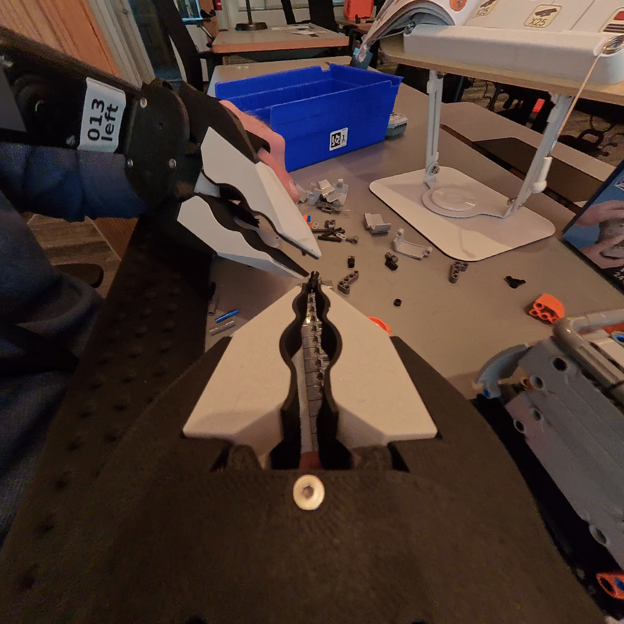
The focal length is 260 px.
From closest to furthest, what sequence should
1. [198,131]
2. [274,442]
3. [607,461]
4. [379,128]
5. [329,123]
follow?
1. [274,442]
2. [607,461]
3. [198,131]
4. [329,123]
5. [379,128]

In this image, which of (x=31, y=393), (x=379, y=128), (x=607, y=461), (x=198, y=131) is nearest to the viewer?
(x=607, y=461)

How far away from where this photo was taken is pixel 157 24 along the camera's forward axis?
4210 mm

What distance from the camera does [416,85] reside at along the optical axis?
2.164 metres

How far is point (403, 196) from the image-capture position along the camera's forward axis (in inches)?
15.84

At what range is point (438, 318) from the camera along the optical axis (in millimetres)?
257

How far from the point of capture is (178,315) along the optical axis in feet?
0.798

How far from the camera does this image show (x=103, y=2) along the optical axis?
129.08 inches

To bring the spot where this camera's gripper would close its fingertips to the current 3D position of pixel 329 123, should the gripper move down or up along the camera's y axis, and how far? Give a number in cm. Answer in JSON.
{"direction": "up", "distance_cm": 31.0}

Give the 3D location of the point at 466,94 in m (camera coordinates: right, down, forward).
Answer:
(1.675, -2.368, 2.844)

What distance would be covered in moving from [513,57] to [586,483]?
1.041ft

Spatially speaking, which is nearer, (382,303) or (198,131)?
(198,131)

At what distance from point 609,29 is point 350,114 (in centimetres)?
34.3

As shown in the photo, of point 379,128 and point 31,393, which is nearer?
point 31,393

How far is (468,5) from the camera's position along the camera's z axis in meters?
0.247

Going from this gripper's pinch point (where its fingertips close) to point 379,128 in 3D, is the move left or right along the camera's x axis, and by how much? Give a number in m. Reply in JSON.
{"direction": "right", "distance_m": 0.134}

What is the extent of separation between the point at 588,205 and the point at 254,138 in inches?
14.58

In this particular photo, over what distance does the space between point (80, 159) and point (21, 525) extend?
0.336 m

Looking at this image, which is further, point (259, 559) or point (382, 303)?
point (382, 303)

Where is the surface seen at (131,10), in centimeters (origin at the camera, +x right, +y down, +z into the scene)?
(-271.1, -454.0, 393.8)

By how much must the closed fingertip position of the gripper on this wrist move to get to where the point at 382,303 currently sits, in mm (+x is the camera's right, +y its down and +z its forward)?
(73, 6, 120)

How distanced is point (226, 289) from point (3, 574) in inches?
9.21

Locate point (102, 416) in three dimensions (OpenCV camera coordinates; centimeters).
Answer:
(-14.9, 7.4, 18.6)

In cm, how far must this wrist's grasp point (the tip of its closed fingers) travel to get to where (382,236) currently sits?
23.0

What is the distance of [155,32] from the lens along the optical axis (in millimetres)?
4193

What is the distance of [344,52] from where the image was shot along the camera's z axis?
1594 millimetres

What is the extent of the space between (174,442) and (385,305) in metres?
0.238
